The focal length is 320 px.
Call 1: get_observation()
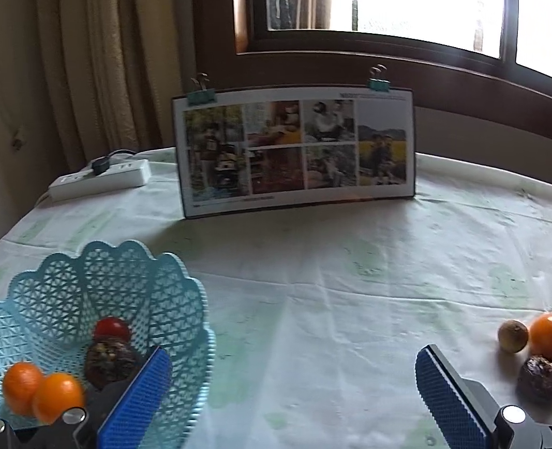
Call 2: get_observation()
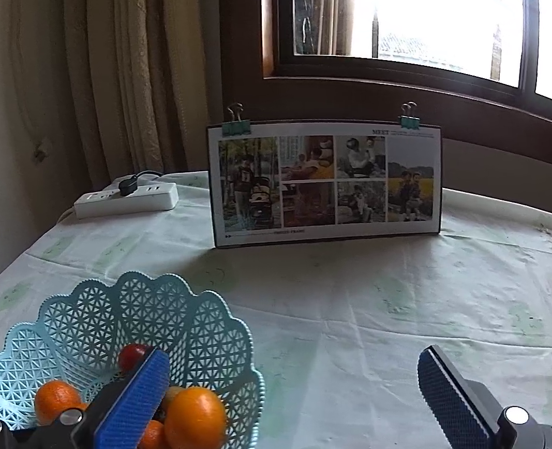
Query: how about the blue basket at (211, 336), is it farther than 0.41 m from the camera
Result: no
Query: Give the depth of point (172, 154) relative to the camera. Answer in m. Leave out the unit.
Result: 0.773
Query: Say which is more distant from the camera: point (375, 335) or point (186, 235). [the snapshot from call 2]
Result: point (186, 235)
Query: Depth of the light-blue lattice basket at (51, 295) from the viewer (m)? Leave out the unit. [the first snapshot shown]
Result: 0.218
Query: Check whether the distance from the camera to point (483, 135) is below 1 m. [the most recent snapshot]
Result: yes
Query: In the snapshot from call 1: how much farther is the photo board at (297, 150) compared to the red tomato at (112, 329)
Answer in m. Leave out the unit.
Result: 0.163
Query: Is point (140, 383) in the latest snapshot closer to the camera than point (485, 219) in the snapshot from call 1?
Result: yes
